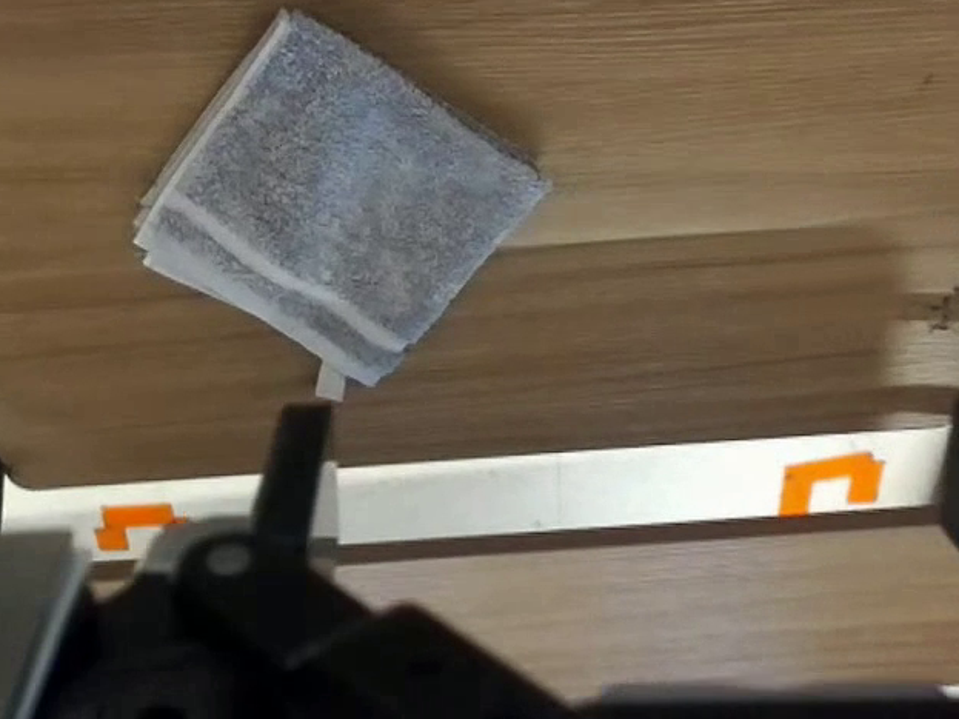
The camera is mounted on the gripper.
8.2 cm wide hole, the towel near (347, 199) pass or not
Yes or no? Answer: no
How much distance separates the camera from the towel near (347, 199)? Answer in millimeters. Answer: 584 mm
